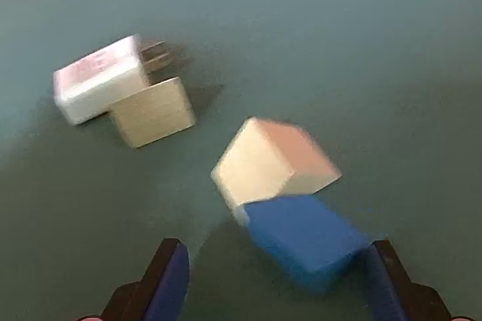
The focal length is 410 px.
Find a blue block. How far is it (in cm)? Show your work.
Location: (306, 240)
Edge pixels: (262, 200), (345, 272)
Size in pixels = √((345 − 262)² + (272 − 200)²) = 110 px
Actual size ≈ 3.3 cm
Depth = focal length × actual size / size in pixels = 410 × 3.3 / 110 = 12.3 cm
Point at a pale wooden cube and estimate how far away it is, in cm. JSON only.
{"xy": [273, 167], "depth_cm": 13.0}
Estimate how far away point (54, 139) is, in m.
0.177
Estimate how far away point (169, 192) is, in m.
0.149
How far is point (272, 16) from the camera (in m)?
0.219
